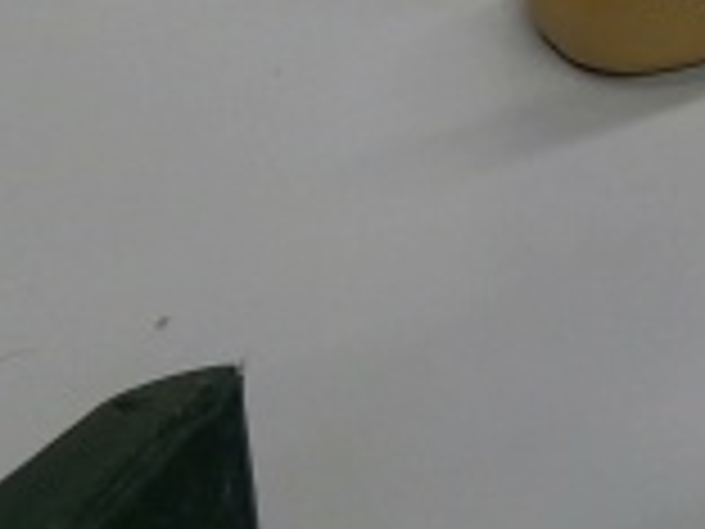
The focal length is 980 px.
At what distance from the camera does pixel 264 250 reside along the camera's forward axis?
24.9 cm

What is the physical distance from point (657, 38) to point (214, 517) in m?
0.22

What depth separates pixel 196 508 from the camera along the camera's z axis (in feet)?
0.29

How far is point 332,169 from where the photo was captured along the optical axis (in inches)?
10.51

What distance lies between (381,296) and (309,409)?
0.03m

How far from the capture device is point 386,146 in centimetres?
27.1

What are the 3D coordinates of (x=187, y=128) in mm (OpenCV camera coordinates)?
(-42, -36, 285)

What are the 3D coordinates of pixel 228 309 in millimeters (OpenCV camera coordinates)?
(-27, 11, 237)

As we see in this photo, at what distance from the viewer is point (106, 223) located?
26.3cm

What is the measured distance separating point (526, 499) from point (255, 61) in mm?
166

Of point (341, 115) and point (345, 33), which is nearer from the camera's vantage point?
point (341, 115)

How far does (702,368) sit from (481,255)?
61 millimetres

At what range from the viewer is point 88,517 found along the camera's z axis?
0.07 m

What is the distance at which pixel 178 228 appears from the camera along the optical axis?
258 mm

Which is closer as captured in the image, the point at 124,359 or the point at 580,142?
the point at 124,359

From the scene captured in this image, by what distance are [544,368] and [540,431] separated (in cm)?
1.7

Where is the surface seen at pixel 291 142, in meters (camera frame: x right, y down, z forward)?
(-0.014, -0.032, 0.276)

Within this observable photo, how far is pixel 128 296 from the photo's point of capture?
0.24 meters

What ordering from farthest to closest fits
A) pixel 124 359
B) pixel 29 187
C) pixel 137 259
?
pixel 29 187 > pixel 137 259 > pixel 124 359

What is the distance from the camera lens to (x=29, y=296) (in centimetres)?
24.8

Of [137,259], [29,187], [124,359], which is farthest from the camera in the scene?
[29,187]

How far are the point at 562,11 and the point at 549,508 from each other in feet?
0.49
